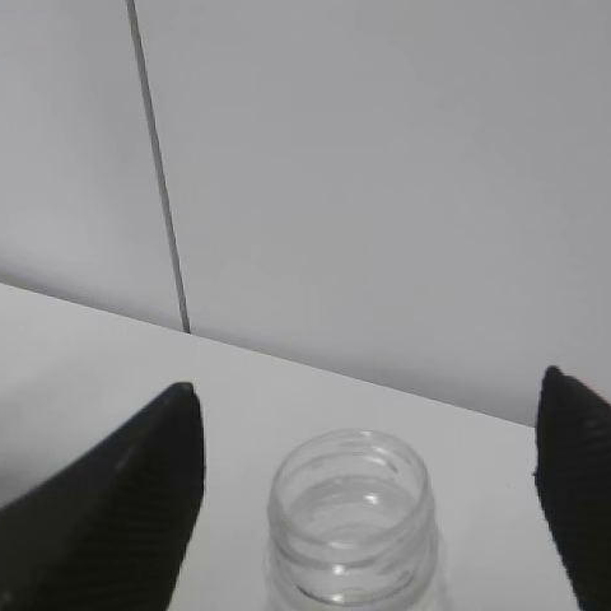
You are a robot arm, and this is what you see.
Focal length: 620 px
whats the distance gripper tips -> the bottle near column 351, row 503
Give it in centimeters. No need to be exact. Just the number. 24
